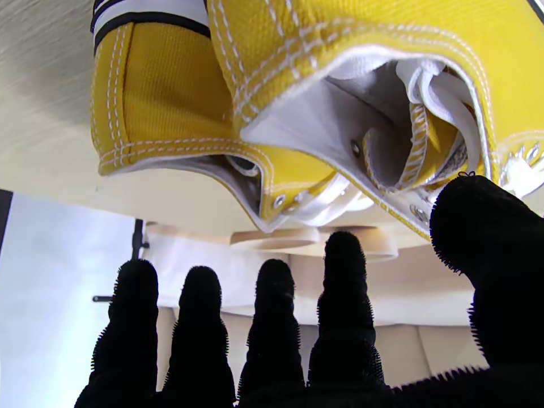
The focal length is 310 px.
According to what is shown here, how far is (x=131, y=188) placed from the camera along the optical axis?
40.1 cm

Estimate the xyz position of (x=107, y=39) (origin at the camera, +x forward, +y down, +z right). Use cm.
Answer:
(10.4, -5.5, -5.5)

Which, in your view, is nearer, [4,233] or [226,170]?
[226,170]

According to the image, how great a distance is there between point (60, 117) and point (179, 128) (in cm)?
17.4

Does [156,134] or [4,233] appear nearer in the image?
[156,134]

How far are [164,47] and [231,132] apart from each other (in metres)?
0.034

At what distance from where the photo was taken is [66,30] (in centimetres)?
14.3

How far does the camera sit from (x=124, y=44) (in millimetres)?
100

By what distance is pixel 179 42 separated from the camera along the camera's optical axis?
0.328 feet

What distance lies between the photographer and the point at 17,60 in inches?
6.42

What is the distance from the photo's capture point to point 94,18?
0.110 m

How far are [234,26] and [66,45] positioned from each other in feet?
0.467

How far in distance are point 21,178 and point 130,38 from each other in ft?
1.212

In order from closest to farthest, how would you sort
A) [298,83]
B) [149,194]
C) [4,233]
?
[298,83]
[149,194]
[4,233]

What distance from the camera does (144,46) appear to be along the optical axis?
0.099 meters

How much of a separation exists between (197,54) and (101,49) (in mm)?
34

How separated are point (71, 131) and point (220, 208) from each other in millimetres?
277

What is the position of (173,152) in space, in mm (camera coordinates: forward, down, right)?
(101, -17, -32)

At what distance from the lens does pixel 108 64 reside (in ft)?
0.331

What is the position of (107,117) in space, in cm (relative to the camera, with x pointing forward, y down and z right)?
(9.9, -2.8, -5.2)

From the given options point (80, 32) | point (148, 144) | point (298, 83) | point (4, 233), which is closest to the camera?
point (298, 83)

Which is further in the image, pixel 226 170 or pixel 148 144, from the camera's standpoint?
pixel 226 170

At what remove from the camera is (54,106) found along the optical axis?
20.8cm
